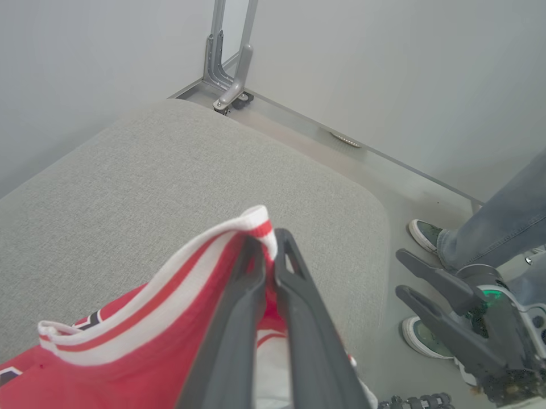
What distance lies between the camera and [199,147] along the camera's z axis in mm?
462

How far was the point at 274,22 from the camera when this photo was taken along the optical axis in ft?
2.997

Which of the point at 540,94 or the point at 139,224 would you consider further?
the point at 540,94

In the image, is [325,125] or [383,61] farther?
[325,125]

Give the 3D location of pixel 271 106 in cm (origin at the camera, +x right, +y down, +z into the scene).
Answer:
(-0.7, -41.6, 118.7)

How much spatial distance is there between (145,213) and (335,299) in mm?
264

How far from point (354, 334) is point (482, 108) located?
2.709 feet

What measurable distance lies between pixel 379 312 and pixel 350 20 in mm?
825

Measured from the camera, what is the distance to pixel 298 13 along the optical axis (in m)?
0.867

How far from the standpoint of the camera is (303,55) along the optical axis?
940 millimetres

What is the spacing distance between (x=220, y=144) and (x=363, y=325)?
0.351 meters

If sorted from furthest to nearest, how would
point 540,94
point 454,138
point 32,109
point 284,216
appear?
1. point 454,138
2. point 540,94
3. point 32,109
4. point 284,216

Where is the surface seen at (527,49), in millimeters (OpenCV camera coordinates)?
(654, -400, 678)

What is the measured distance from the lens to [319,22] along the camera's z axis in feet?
2.804

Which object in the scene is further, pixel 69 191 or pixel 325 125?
pixel 325 125

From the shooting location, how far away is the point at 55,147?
654 mm

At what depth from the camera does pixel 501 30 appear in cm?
67.9

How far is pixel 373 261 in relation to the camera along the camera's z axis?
16.79 inches

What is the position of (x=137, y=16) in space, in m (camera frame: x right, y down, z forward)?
(-0.332, -0.460, 0.664)

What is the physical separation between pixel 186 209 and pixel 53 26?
1.524ft

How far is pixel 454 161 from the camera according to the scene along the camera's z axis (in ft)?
3.084

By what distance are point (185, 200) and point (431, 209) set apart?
992 mm

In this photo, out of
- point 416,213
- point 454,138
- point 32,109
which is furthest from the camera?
point 416,213
